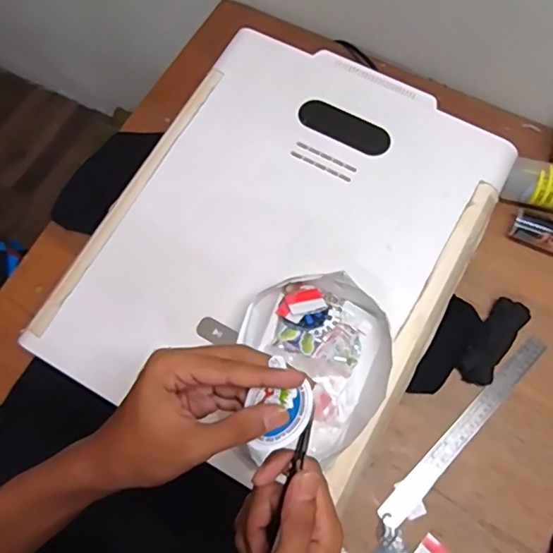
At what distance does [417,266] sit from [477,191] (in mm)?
122

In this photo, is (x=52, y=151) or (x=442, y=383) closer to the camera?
(x=442, y=383)

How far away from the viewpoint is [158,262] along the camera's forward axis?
637mm

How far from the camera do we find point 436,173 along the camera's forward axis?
637 millimetres

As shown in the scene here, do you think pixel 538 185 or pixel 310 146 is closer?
pixel 310 146

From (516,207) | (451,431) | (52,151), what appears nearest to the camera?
(451,431)

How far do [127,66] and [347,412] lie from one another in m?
1.783

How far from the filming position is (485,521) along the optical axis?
2.219ft

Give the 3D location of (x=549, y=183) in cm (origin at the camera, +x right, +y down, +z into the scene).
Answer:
(39.8, -13.6, 76.9)

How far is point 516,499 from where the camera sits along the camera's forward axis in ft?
2.233

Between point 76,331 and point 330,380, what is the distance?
29.8 cm

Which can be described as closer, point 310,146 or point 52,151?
point 310,146

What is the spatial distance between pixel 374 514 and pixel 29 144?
170.5 centimetres

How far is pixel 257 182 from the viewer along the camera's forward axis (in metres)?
0.656

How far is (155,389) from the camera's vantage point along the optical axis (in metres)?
0.339

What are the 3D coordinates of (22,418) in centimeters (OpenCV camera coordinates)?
(-34.0, 19.1, 70.6)

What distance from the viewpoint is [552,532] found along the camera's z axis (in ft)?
2.166

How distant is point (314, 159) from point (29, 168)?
147.2 centimetres

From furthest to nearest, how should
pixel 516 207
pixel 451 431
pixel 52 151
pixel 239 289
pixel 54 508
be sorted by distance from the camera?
1. pixel 52 151
2. pixel 516 207
3. pixel 451 431
4. pixel 239 289
5. pixel 54 508

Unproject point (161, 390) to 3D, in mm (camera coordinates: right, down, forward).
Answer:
(-74, 74, 340)

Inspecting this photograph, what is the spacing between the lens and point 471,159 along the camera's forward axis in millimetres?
641

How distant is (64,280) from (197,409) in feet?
1.040

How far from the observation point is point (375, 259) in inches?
24.30
